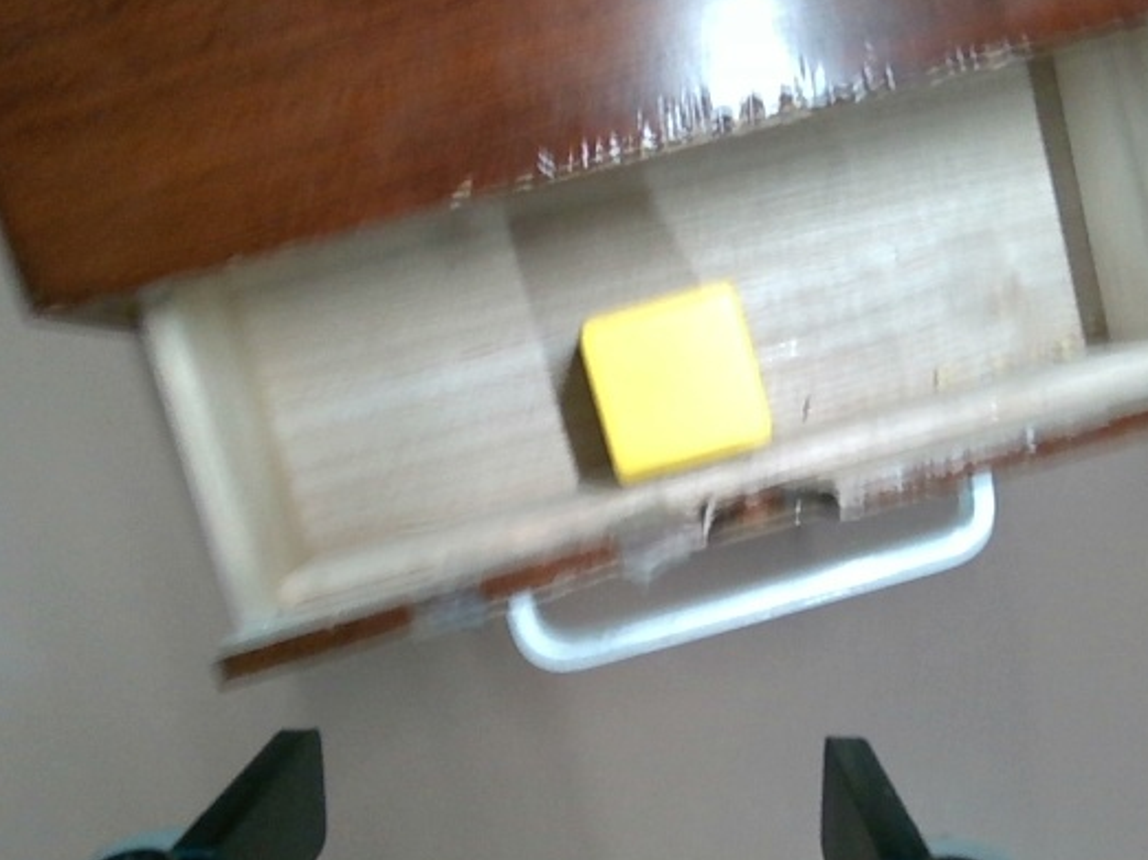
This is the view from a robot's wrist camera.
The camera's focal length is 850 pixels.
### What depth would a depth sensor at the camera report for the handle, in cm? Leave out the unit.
28.4

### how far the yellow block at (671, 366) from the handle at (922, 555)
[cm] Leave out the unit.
10.8

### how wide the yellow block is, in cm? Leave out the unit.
5.0

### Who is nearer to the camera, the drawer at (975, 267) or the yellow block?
yellow block

